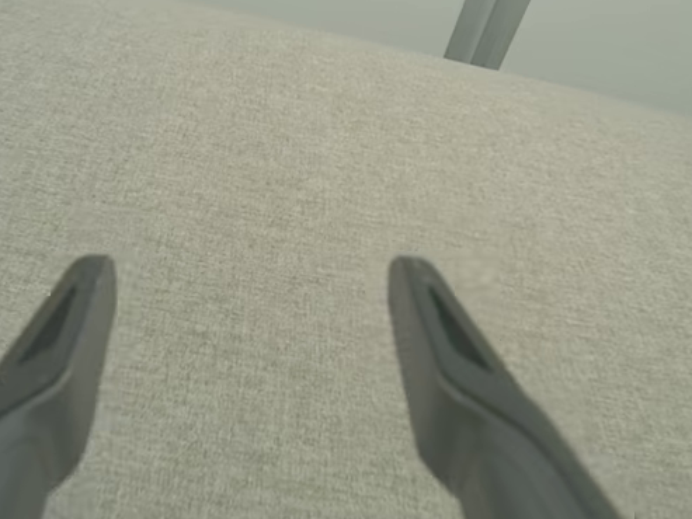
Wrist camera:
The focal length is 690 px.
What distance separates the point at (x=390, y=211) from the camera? 27.3 cm.
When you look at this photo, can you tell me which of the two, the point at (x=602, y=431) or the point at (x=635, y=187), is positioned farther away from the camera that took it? The point at (x=635, y=187).
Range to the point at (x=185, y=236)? 23.0 cm.
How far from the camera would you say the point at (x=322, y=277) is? 23.4 cm.
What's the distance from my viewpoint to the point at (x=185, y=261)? 22.1 cm.
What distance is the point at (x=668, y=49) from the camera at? 71.5 cm.
